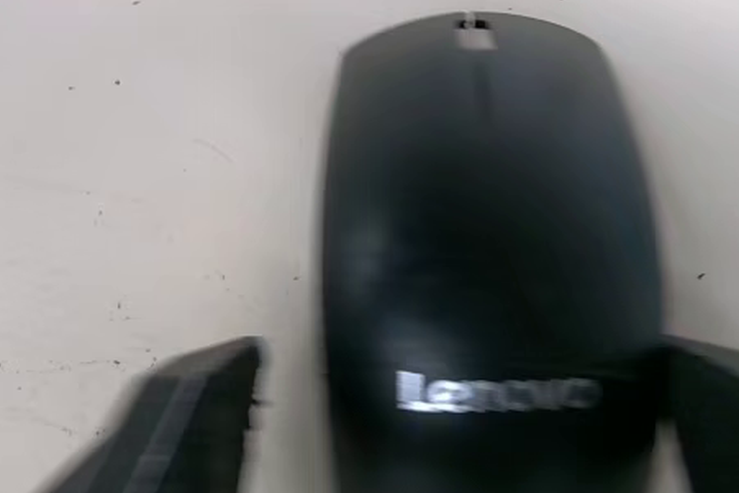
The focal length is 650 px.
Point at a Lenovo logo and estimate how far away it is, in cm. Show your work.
Location: (559, 393)
Endpoints: (396, 391), (601, 399)
Apparent span = sqrt((601 - 396)^2 + (399 - 391)^2) = 205 px
True span ≈ 2.9 cm
Distance = focal length * true span / apparent span = 650 * 2.9 / 205 = 9.2 cm
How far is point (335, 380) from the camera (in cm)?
9.7
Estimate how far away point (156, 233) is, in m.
0.126
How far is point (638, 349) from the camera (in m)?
0.095
